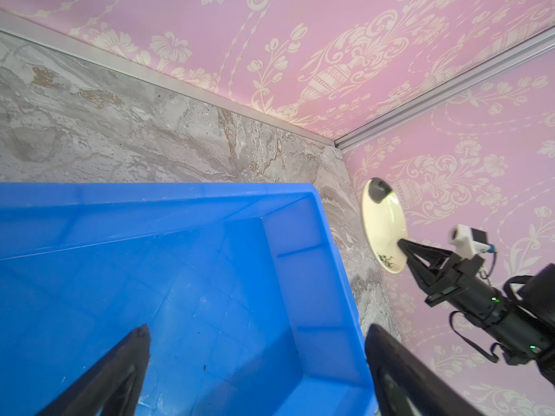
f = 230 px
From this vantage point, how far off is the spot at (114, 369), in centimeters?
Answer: 7.0 cm
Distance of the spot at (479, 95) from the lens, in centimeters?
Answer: 60.2 cm
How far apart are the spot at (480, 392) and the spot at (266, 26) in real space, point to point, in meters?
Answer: 0.891 m
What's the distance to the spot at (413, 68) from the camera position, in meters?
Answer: 0.508 m
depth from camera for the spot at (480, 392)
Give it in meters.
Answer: 0.630 m
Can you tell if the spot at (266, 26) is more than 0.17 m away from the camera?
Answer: Yes
